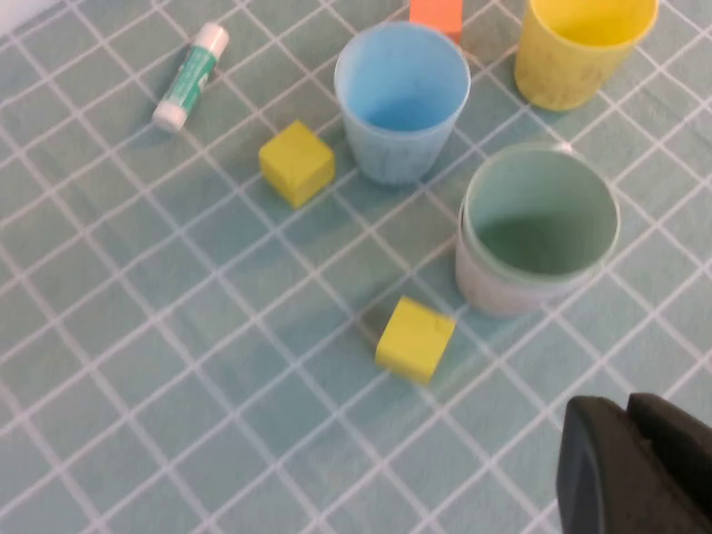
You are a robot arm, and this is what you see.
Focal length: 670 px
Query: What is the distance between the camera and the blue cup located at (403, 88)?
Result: I'd estimate 43.7 cm.
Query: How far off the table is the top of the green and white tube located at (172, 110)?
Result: It reaches 2.0 cm.
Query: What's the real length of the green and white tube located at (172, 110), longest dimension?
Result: 8.5 cm.
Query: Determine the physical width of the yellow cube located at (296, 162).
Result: Something like 4.4 cm.
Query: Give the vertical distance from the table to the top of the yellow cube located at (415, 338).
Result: It reaches 3.6 cm.
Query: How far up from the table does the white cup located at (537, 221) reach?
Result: I'd say 10.2 cm.
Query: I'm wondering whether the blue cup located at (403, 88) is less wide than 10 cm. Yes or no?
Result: yes
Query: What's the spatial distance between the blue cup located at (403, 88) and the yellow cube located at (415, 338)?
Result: Straight line: 16.6 cm.
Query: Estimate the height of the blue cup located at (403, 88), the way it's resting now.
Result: It's 8.5 cm tall.
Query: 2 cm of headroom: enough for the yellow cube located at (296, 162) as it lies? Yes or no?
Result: no
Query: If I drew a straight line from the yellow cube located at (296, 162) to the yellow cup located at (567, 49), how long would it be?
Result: ~17.5 cm
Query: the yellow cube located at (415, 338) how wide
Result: About 3.4 cm across.
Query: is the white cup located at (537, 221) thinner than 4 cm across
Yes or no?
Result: no
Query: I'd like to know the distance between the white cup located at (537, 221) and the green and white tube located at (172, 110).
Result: It's about 24.9 cm.
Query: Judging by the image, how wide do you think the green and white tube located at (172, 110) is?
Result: Somewhere near 1.8 cm.
